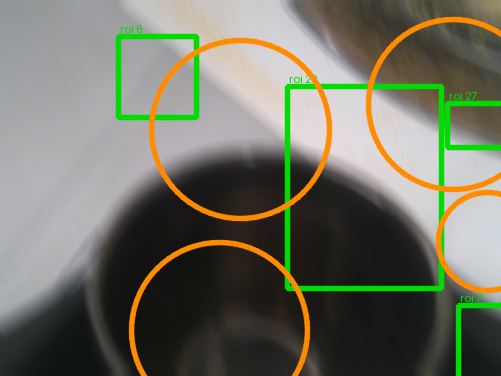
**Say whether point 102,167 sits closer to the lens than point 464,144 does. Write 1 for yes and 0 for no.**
0

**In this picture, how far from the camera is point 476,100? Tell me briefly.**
7.1 in.

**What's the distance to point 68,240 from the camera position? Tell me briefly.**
The depth is 36.8 in.

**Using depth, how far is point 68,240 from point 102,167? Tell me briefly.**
Estimated: 7.5 in.

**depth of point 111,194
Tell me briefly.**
It's roughly 37.7 in from the lens.

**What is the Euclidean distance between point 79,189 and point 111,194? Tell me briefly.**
Just about 2.8 in.

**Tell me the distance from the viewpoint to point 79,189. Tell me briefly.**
That's 36.9 in.

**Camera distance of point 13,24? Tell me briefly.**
Estimated at 34.8 in.

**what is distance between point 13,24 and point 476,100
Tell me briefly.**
Close to 39.3 in.

